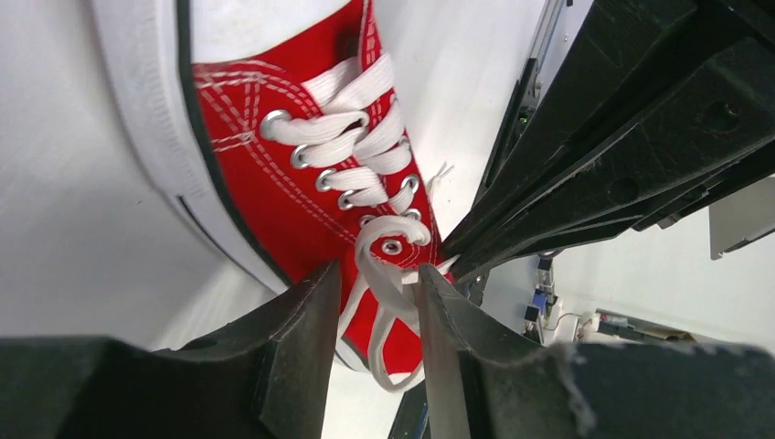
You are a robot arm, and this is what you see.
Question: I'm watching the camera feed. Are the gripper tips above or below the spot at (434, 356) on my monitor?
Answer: Above.

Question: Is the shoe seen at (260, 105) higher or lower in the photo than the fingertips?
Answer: Higher.

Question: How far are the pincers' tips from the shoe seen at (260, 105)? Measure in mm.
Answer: Around 71 millimetres.

